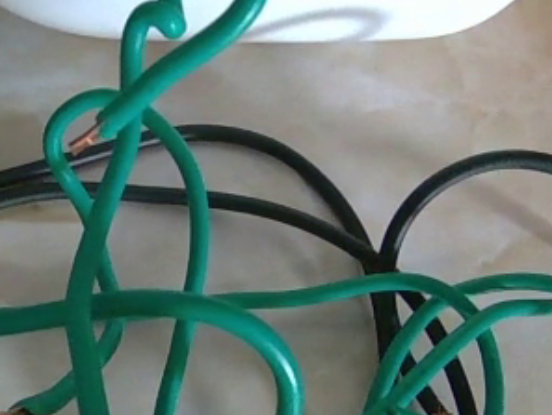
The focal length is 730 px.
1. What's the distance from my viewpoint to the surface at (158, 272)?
13 centimeters
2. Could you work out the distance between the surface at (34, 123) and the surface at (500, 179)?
10 centimeters
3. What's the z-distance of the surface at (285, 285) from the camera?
14 centimeters
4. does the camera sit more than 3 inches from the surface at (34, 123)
yes
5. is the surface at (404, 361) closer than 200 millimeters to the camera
yes
